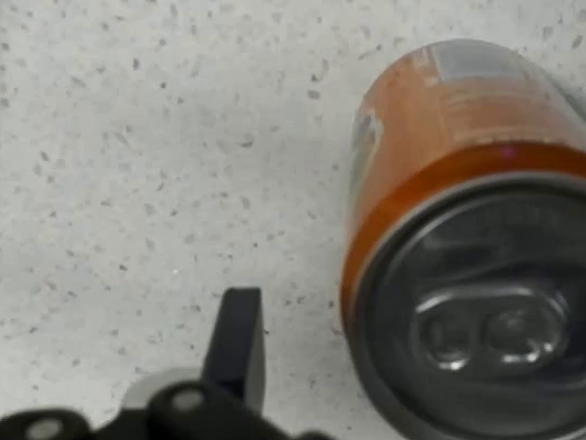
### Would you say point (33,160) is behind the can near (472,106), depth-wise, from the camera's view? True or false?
true

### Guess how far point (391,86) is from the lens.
About 0.189 meters.

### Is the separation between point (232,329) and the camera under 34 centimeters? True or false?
true

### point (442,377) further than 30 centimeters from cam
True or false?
false

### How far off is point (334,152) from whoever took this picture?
Point (334,152) sits about 0.226 meters away.

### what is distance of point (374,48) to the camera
0.214 meters, roughly.

